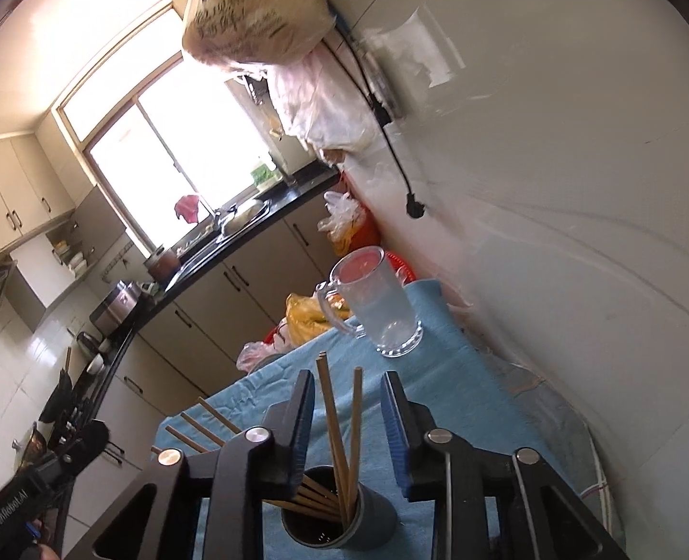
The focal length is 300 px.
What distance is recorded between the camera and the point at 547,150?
193 millimetres

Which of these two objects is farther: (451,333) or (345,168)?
(345,168)

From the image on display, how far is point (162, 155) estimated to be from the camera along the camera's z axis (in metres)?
1.595

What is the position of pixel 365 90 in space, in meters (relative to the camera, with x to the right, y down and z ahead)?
(0.036, -0.333, 0.440)

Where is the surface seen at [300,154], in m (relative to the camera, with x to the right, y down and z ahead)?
(-0.267, -0.776, 1.693)

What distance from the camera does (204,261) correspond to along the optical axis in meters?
1.410

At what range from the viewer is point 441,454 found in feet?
0.216

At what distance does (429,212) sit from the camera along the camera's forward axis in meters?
0.582

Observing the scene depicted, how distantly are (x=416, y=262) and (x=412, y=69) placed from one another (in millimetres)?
694

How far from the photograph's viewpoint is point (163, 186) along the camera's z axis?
1.687 meters

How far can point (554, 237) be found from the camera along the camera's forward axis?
249 millimetres

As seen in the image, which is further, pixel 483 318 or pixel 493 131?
pixel 483 318

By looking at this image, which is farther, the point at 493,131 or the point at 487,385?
the point at 487,385

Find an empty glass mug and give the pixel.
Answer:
(381,302)

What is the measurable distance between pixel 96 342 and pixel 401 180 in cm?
198.9

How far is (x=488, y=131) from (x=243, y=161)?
1.799 metres

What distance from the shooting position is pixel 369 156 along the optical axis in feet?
2.345

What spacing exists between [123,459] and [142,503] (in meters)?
1.376
